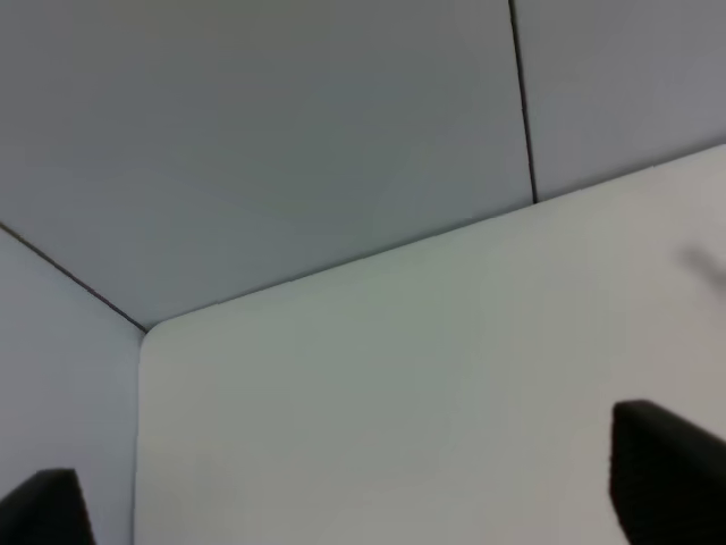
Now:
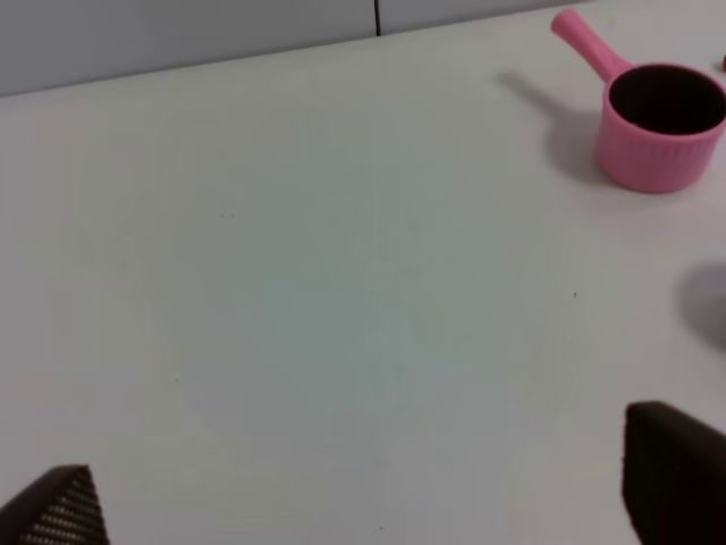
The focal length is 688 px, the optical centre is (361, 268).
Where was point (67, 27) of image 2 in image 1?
[219, 267]
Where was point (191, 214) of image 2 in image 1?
[367, 473]
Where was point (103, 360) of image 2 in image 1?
out of view
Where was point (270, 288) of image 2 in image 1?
out of view
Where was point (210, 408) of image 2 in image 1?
out of view
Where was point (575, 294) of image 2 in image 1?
out of view
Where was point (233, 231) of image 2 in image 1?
[412, 496]
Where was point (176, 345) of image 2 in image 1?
out of view
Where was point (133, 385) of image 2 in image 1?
out of view
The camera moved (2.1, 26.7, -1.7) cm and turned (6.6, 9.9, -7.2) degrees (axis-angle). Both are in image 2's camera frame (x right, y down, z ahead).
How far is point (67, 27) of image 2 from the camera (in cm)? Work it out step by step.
Same point in image 1: (219, 267)
Lens distortion: small
Corrected for the turn = (219, 267) rotated by (-6.6, -9.9, 7.2) degrees = (84, 322)
Disparity in y = 322 − 27 = 295 px
Pixels from centre = 322 − 268 = 54 px
Depth = (focal length × move down − pixels from centre × move ahead) / disparity = (688 × 26.7 − 54 × (-1.7)) / 295 = (18369.6 − (-91.8)) / 295 = 18461.4 / 295 = 62.6 cm
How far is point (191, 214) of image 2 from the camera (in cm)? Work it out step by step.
Same point in image 1: (367, 473)
Lens distortion: small
Corrected for the turn = (367, 473) rotated by (-6.6, -9.9, 7.2) degrees = (212, 559)
Disparity in y = 559 − 214 = 345 px
Pixels from centre = 559 − 268 = 291 px
Depth = (focal length × move down − pixels from centre × move ahead) / disparity = (688 × 26.7 − 291 × (-1.7)) / 345 = (18369.6 − (-494.7)) / 345 = 18864.3 / 345 = 54.7 cm
